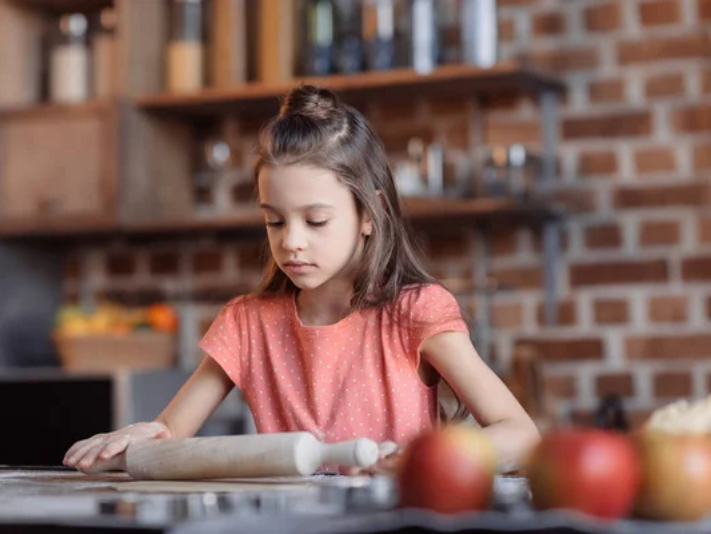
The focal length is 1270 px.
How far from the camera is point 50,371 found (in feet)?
9.86

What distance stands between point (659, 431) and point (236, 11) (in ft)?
7.97

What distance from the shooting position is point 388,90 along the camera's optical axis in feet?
9.59

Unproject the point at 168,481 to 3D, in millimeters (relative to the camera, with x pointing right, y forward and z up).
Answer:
(-161, 1093, -184)

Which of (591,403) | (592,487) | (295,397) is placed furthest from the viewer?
(591,403)

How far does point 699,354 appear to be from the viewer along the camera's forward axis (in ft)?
9.10

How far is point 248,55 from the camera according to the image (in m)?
3.14

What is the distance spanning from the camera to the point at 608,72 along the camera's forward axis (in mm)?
2888

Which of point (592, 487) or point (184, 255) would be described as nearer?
point (592, 487)

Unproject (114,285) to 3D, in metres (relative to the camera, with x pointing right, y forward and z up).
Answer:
(-0.64, 3.38, -0.05)

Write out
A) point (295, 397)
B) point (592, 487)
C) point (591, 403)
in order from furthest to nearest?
point (591, 403), point (295, 397), point (592, 487)

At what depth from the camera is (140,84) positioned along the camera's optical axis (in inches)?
125

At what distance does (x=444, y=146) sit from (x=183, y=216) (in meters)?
0.71

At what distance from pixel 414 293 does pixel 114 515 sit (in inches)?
34.0

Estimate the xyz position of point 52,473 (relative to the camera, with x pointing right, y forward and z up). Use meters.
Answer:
(-0.29, 1.23, -0.20)

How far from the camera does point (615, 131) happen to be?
2.87 metres

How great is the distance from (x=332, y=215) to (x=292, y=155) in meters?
0.09

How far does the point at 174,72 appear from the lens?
124 inches

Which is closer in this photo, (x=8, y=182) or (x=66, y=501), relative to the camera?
(x=66, y=501)

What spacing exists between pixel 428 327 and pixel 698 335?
4.63 feet

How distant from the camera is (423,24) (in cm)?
284

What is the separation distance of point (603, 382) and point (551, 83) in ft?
2.23

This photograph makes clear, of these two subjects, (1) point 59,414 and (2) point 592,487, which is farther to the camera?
(1) point 59,414
